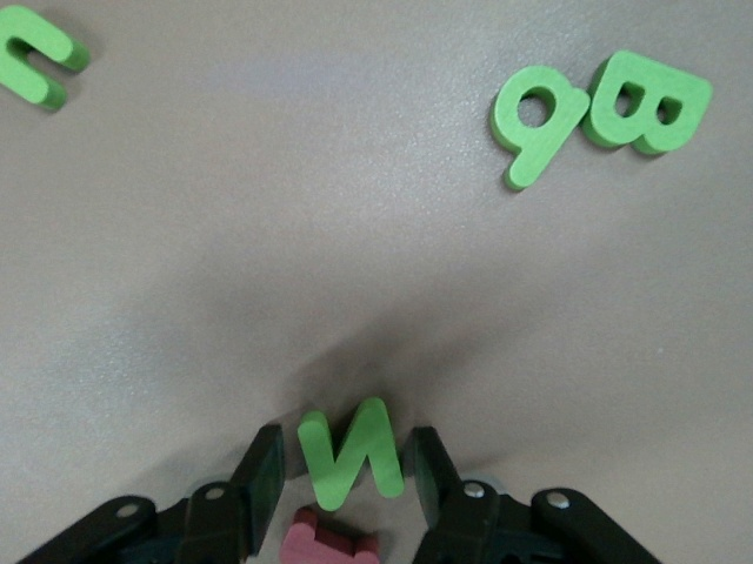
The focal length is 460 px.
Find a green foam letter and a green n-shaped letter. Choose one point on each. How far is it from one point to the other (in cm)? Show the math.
Green foam letter: pixel (657, 87), depth: about 12.8 cm
Green n-shaped letter: pixel (370, 440), depth: about 14.5 cm
Gap in the image plane: about 13.4 cm
Depth gap = 14.5 - 12.8 = 1.7 cm
Straight-line distance = sqrt(gap in the image plane^2 + depth gap^2) = sqrt(13.4^2 + 1.7^2) = 13.5 cm
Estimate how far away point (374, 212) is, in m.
0.143
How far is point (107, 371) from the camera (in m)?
0.153
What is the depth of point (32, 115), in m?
0.144
